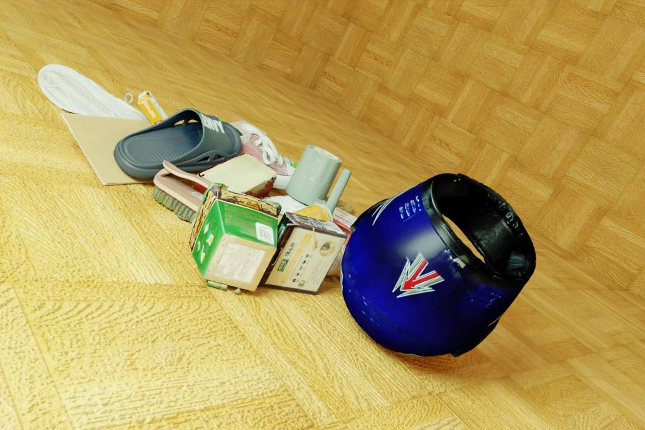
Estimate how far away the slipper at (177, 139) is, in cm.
98.5
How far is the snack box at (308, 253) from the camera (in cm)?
83.2
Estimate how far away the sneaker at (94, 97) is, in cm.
110.2
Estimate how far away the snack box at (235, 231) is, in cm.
77.6
